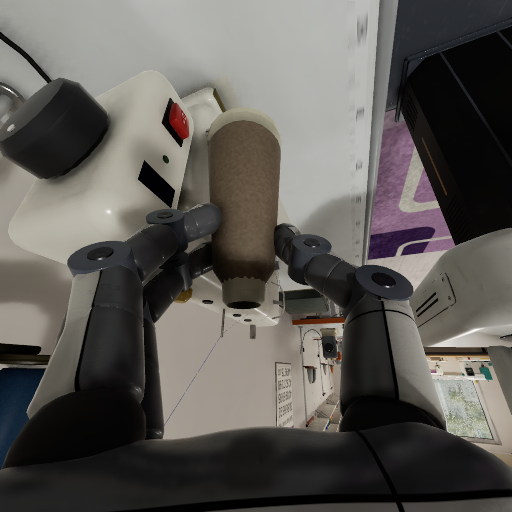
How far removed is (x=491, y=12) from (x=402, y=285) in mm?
984

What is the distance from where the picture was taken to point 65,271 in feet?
1.389

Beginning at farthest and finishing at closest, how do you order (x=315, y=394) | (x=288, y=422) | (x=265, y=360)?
(x=315, y=394), (x=288, y=422), (x=265, y=360)

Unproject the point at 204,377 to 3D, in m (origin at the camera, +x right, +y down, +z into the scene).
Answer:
(-0.174, 0.411, 0.766)

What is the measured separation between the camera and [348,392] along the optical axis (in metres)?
0.055

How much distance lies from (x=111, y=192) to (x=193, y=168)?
4.48 inches

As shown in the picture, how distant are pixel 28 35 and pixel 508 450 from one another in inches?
257.46

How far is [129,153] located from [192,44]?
0.649 feet

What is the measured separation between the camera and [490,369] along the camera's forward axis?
4.158m

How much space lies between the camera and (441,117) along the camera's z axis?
1.892 feet

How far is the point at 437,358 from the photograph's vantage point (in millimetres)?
4164

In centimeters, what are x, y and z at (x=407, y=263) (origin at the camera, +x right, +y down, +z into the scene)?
(173.0, 8.6, 258.3)

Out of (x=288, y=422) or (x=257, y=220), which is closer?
(x=257, y=220)

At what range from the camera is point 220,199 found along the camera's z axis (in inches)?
4.70

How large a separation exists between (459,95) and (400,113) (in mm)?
262

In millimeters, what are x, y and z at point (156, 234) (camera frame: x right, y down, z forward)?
(-38, -8, 88)

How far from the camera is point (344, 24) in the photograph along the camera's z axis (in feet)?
0.806

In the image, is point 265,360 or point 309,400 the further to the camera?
point 309,400

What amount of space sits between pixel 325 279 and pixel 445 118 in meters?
0.741

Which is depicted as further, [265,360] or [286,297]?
[286,297]

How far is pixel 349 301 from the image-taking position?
8.8 centimetres

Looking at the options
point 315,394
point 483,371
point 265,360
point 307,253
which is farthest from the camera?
point 483,371

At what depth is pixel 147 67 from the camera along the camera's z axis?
0.934 ft
